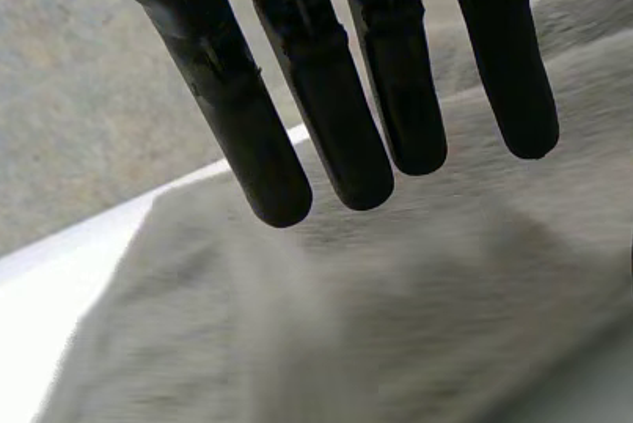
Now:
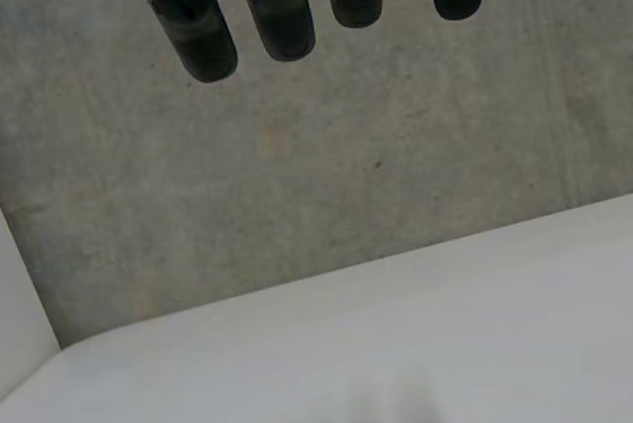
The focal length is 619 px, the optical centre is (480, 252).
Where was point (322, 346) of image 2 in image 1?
[127, 256]
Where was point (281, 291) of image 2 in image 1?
[104, 218]
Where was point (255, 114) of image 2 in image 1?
[11, 16]
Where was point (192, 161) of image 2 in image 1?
out of view
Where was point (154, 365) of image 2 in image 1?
out of view
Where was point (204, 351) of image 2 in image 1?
[4, 293]
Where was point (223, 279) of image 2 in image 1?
[34, 217]
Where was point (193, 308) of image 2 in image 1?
[7, 256]
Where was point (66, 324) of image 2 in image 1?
out of view
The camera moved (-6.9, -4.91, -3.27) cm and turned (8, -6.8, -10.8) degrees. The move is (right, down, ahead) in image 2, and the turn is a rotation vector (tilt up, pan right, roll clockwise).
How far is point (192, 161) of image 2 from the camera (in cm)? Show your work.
In image 1: out of view, so can't triangulate
Depth by eye ≈ 62.0 cm
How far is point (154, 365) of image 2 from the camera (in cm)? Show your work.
In image 1: out of view, so can't triangulate
Depth by eye ≈ 50.4 cm
